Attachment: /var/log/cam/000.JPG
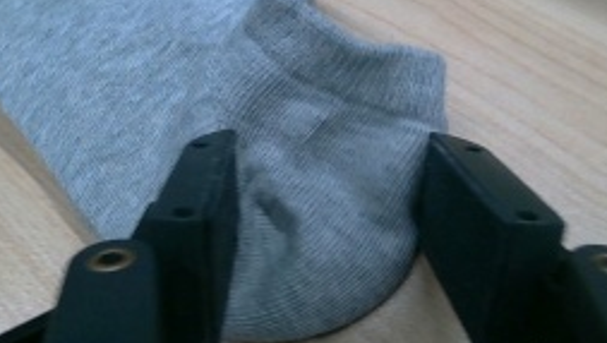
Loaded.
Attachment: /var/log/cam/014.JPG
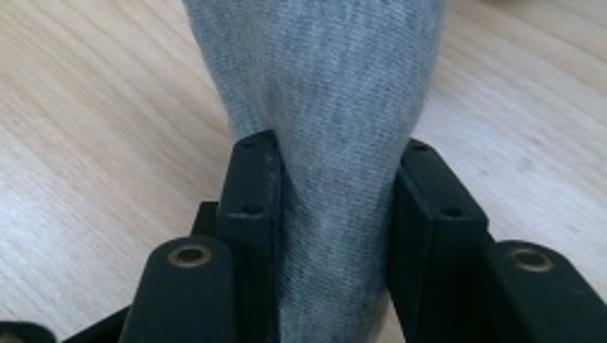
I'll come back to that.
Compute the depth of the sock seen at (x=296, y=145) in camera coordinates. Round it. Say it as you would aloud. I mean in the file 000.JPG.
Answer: Ten centimetres.
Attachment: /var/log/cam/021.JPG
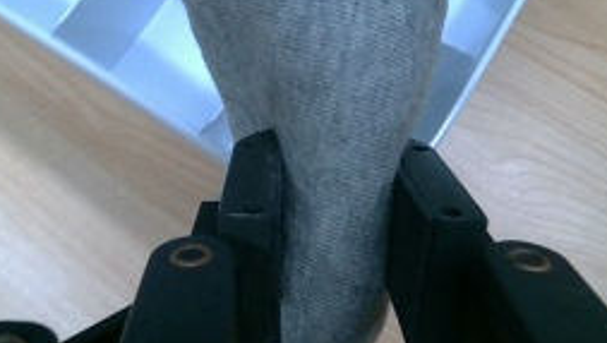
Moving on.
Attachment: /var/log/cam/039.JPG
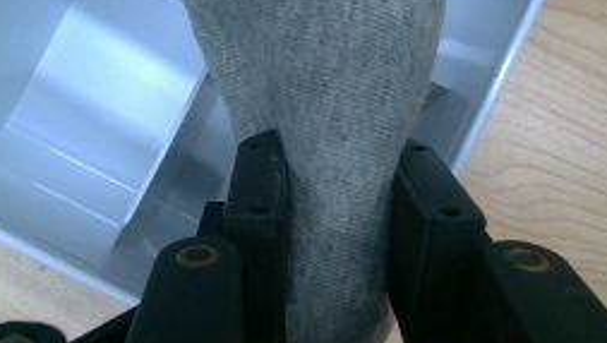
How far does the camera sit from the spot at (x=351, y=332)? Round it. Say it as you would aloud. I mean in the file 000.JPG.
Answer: Ten centimetres.
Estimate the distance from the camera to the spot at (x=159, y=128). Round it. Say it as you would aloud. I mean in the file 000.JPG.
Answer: Eleven centimetres.
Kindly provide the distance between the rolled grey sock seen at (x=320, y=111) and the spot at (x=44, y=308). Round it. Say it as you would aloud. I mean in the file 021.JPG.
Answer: Eighteen centimetres.
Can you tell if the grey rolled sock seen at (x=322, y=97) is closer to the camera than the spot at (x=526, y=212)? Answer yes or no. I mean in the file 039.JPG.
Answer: Yes.
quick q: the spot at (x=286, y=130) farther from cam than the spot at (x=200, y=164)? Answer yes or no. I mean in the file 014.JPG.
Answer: No.
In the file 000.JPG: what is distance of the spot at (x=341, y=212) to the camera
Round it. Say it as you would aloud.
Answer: Nine centimetres.
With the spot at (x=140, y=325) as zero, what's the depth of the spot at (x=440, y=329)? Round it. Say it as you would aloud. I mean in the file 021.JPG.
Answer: Two centimetres.
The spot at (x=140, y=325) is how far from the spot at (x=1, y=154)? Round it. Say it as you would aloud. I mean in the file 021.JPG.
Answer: Twenty centimetres.
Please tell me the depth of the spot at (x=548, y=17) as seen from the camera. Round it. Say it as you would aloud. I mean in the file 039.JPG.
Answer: Twenty centimetres.
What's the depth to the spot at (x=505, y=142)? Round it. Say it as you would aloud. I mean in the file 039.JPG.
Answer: Twenty centimetres.
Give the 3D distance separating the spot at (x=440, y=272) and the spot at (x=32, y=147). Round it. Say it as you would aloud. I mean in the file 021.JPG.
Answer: Twenty centimetres.
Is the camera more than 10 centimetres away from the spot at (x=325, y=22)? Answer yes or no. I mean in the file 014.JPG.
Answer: No.
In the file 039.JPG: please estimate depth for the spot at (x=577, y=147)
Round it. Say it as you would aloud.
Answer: Twenty centimetres.
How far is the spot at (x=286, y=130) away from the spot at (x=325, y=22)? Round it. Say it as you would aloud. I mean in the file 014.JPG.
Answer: Two centimetres.
